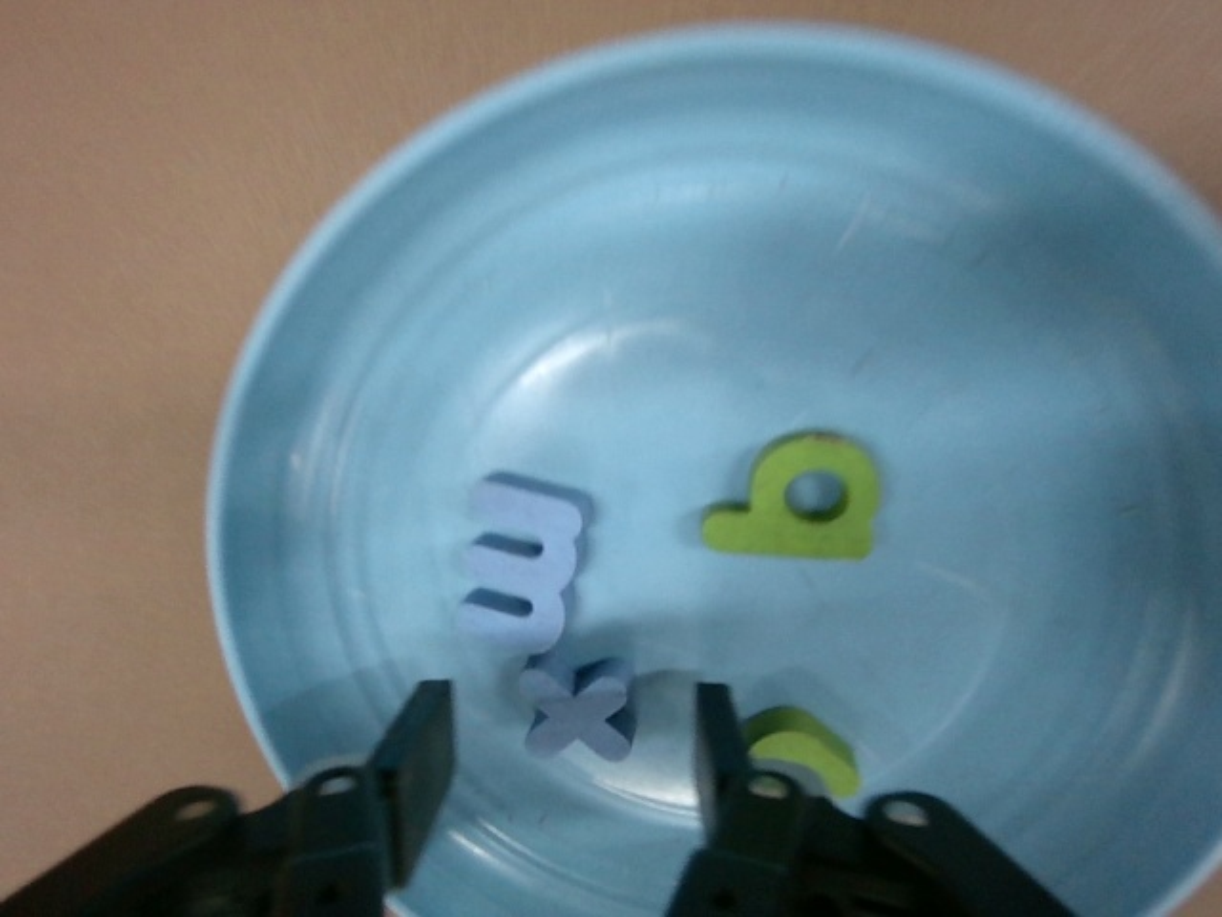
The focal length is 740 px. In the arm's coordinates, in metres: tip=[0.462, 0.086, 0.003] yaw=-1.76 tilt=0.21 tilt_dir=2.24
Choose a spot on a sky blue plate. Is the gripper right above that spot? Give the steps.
Sky blue plate: pixel (684, 249)
Going straight down, the gripper lands at: (572, 741)
Offset right in the image ≈ 0.026 m
Offset up in the image ≈ 0.106 m
Image right, in the arm's axes = (cos(yaw), sin(yaw)) = (cos(-1.76), sin(-1.76)) = (-0.188, -0.982)
Image up, in the arm's axes = (-sin(yaw), cos(yaw)) = (0.982, -0.188)
Move = offset right · image right + offset up · image up = 0.026 · (-0.188, -0.982) + 0.106 · (0.982, -0.188) = (0.099, -0.045) m
Goal = tip + move = (0.462, 0.086) + (0.099, -0.045) = (0.561, 0.041) m
Length of the move = √(0.099² + (-0.045)²) = 0.109 m
Lined up (within 0.02 m)? 0.109 ≥ 0.02, so no
